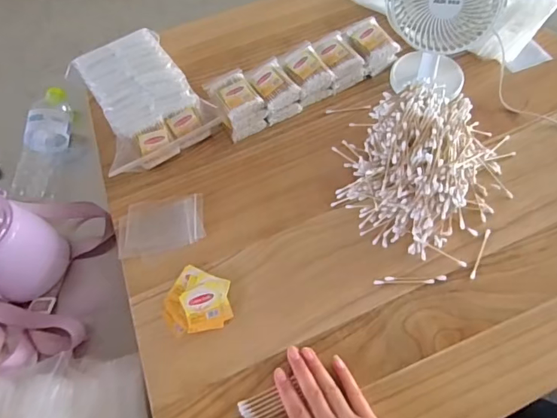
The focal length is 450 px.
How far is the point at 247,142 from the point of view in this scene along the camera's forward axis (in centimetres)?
67.5

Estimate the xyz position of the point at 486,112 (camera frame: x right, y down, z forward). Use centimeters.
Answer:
(32.7, -15.2, 67.1)

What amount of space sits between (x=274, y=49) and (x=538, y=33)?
0.464 metres

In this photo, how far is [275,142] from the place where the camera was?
2.209ft

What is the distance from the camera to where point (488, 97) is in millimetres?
685

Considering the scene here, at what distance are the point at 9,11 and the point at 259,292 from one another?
178.6 centimetres

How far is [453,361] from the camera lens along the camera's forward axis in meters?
0.503

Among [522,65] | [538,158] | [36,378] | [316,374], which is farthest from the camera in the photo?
[522,65]

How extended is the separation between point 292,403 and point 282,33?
60.3 cm

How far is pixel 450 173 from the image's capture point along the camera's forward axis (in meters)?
0.529

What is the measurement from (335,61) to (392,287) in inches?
13.88

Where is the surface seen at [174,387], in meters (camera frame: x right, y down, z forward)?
(-0.110, 0.190, 0.527)

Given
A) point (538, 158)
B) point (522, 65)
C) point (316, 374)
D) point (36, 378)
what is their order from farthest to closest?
point (522, 65) → point (538, 158) → point (36, 378) → point (316, 374)

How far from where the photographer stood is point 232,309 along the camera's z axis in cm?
56.1

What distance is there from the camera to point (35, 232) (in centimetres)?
61.2

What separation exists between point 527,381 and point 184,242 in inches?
16.66

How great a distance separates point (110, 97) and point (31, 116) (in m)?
0.174

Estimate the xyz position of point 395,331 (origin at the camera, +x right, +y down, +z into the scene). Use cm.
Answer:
(13.5, 13.6, 52.4)

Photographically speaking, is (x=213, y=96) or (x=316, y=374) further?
(x=213, y=96)

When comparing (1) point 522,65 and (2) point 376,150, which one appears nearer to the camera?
(2) point 376,150

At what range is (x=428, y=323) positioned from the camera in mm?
527

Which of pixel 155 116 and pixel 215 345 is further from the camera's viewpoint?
pixel 155 116

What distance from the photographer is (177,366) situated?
537 millimetres
